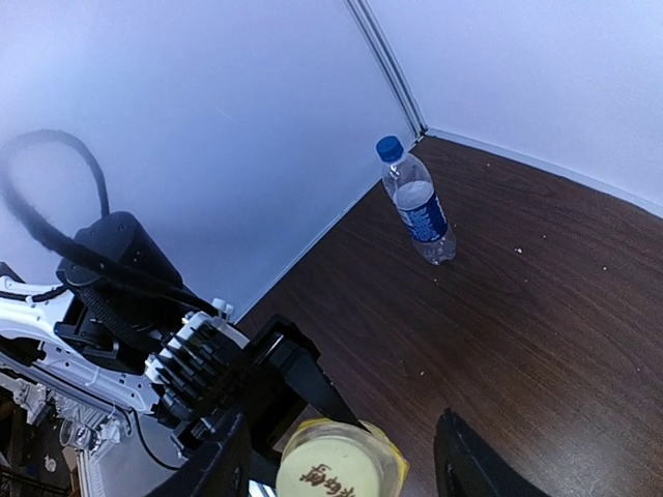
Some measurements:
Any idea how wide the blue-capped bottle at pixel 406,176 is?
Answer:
Something like 2.2 inches.
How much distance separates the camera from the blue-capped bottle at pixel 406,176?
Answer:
16.8 inches, roughly.
